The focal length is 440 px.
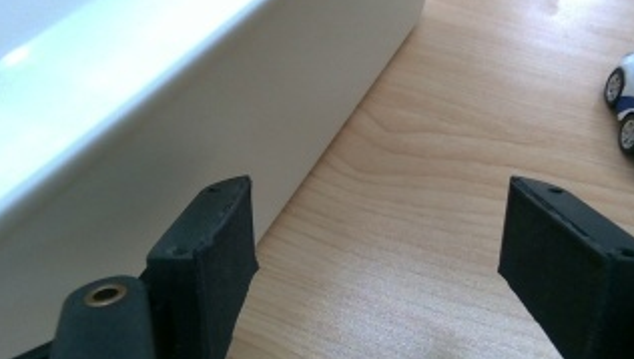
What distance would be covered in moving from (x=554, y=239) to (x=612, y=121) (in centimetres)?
13.8

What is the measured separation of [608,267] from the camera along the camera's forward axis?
6.3cm

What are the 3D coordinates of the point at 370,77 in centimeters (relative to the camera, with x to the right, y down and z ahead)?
(2.4, -4.6, 19.6)

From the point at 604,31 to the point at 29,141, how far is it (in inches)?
11.19

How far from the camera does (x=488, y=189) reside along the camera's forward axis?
0.544ft

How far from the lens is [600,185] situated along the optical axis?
16.2 cm

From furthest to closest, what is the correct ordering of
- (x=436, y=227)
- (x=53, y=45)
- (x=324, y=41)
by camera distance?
(x=53, y=45)
(x=436, y=227)
(x=324, y=41)

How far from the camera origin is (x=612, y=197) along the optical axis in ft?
0.521

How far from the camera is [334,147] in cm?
18.5

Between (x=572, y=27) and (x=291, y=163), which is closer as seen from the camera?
(x=291, y=163)

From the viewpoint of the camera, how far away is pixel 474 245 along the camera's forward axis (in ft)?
0.502

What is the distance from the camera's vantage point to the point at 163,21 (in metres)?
0.251

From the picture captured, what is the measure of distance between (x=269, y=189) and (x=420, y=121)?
81mm

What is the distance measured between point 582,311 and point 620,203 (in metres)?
0.114

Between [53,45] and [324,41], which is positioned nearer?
[324,41]

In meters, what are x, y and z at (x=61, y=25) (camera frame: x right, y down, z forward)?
(-0.145, -0.088, 0.256)

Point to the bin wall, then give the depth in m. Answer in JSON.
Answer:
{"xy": [245, 93], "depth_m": 0.101}

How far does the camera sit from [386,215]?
16.3 cm
